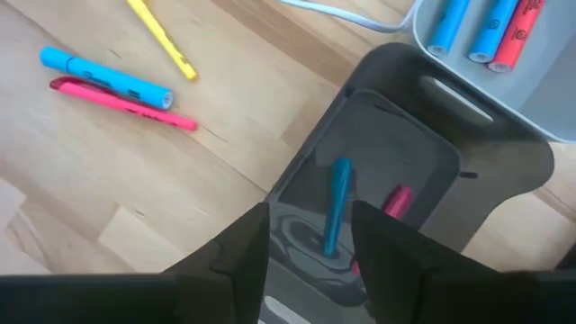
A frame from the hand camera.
(1) Sideways, where's the light blue marker seen at x=106, y=76 compared to the fingertips? Reply in plain English.
Solution: Close to 167 mm left.
(2) In which lateral direction, left or right, does the pink marker seen at x=121, y=103 sit relative to the gripper? Reply in plain English.
Solution: Pretty sure it's left.
(3) The dark grey plastic bin seen at x=504, y=157 sits on which side of the fingers, left or right? Reply in plain English.
Solution: Right!
(4) Find how much the pink marker seen at x=121, y=103 is above or below the end effector axis, per the wrist camera. Reply in plain English.
Solution: Looks like 16 mm up.
(5) Is the light blue marker seen at x=106, y=76 higher or lower than the gripper's aim point in the wrist camera, and by what distance? Reply in plain English.
Solution: I'd say 38 mm up.
